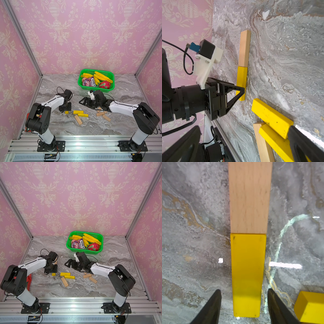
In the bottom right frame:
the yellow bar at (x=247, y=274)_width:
1.1 inches
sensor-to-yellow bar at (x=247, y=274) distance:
3.3 inches
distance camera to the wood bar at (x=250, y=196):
2.6 inches
